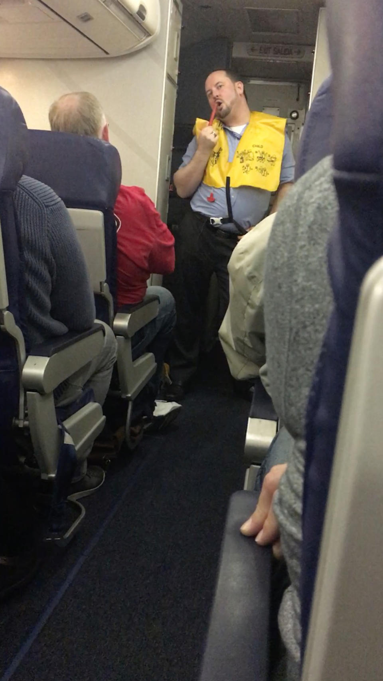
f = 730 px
width check, the black trousers at (195, 288) vs 20 cm: is it wider
Yes or no? Answer: Yes
Is it the blue seat back at (81, 183) or the black trousers at (195, 288) that's closer to the camera? Answer: The blue seat back
Give an estimate of the distance between the passenger in red jacket at (131, 242) and the black trousers at (195, 288). I need it in cm. Answer: 116 cm
How far away does the passenger in red jacket at (131, 242) sit from the point where this was shot? I need it in cm. Answer: 281 cm
